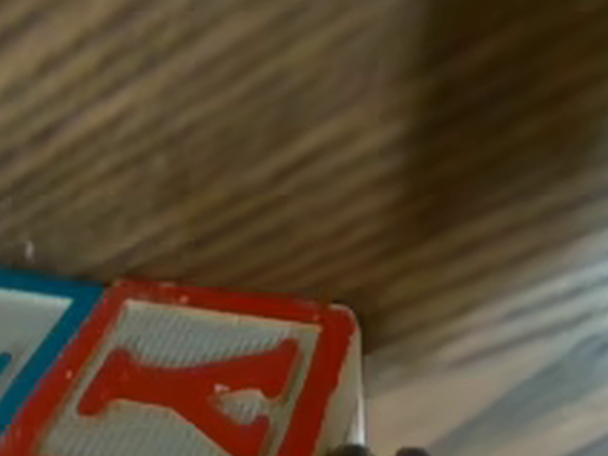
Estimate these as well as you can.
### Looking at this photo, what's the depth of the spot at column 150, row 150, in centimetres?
9.9 centimetres

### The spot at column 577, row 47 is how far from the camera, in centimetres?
7.9 centimetres

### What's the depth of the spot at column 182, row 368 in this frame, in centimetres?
10.1 centimetres

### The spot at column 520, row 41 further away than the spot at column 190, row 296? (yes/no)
no

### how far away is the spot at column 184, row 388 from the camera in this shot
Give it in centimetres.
9.8 centimetres

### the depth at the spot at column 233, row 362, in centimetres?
10.0 centimetres

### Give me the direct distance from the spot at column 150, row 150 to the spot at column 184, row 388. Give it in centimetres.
2.5 centimetres

